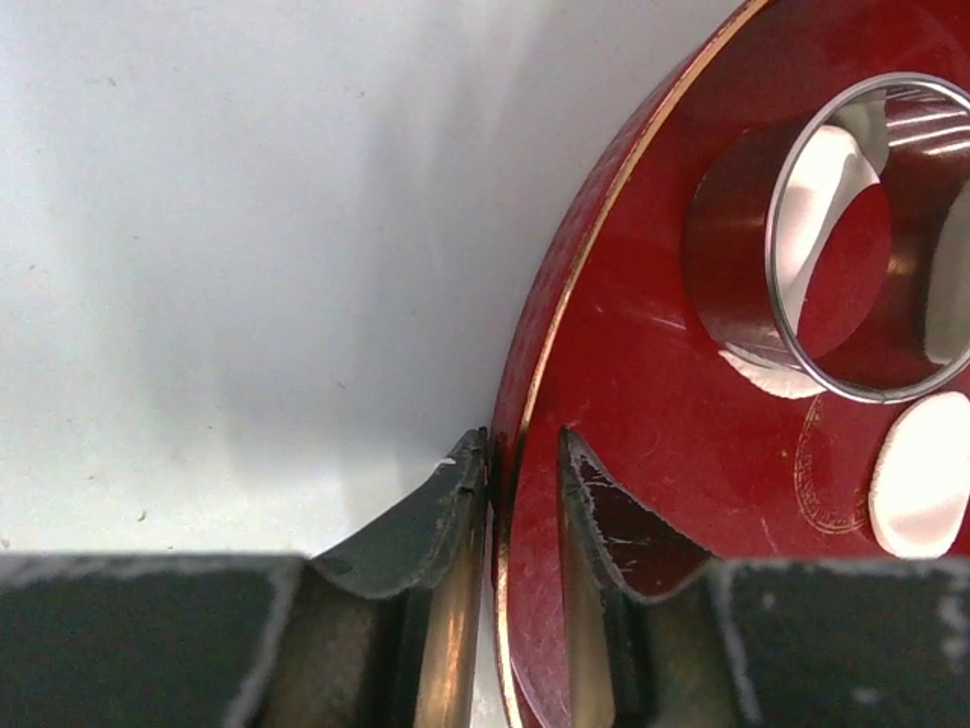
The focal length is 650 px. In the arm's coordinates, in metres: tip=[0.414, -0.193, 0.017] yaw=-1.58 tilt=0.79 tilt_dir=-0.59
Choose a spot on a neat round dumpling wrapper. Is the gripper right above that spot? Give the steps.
Neat round dumpling wrapper: pixel (920, 489)
Where the gripper would land: (515, 443)
Gap right in the image ≈ 0.162 m
Gap up in the image ≈ -0.047 m
Image right, in the arm's axes = (cos(yaw), sin(yaw)) = (cos(-1.58), sin(-1.58)) = (-0.009, -1.000)
Image up, in the arm's axes = (-sin(yaw), cos(yaw)) = (1.000, -0.009)
Move = gap right × image right + gap up × image up = 0.162 × (-0.009, -1.000) + (-0.047) × (1.000, -0.009) = (-0.048, -0.162) m
Goal = tip + move = (0.414, -0.193) + (-0.048, -0.162) = (0.366, -0.355) m
Length of the move = √((-0.048)² + (-0.162)²) = 0.169 m
Lined up (within 0.02 m)? 0.169 ≥ 0.02, so no
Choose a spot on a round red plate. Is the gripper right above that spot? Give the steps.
Round red plate: pixel (741, 461)
Where the gripper would land: (515, 443)
Gap right in the image ≈ 0.076 m
Gap up in the image ≈ -0.021 m
Image right, in the arm's axes = (cos(yaw), sin(yaw)) = (cos(-1.58), sin(-1.58)) = (-0.009, -1.000)
Image up, in the arm's axes = (-sin(yaw), cos(yaw)) = (1.000, -0.009)
Move = gap right × image right + gap up × image up = 0.076 × (-0.009, -1.000) + (-0.021) × (1.000, -0.009) = (-0.022, -0.076) m
Goal = tip + move = (0.414, -0.193) + (-0.022, -0.076) = (0.392, -0.269) m
Length of the move = √((-0.022)² + (-0.076)²) = 0.079 m
Lined up (within 0.02 m)? 0.079 ≥ 0.02, so no
